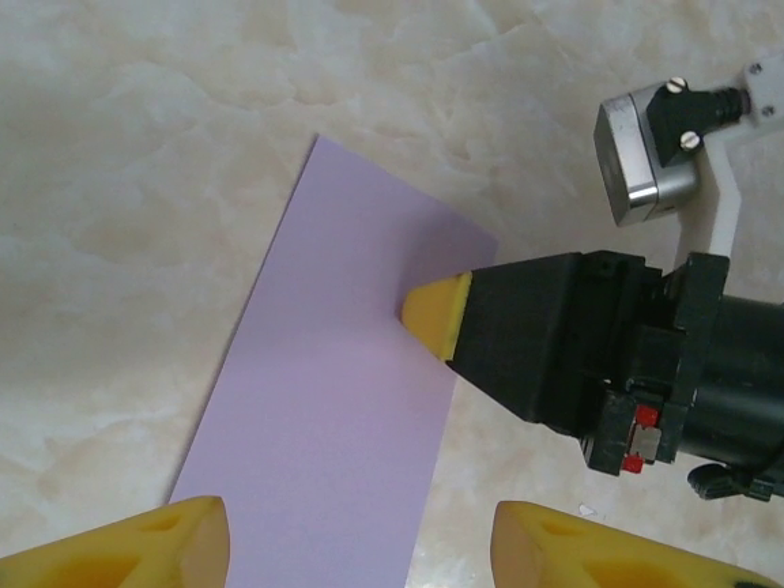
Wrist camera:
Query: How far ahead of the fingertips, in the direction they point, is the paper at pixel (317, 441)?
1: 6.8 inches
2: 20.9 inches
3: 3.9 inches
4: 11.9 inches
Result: 3
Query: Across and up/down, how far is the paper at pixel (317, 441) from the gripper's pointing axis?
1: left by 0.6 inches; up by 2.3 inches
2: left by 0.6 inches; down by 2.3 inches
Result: 2
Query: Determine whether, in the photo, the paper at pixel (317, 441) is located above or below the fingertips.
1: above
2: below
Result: 1
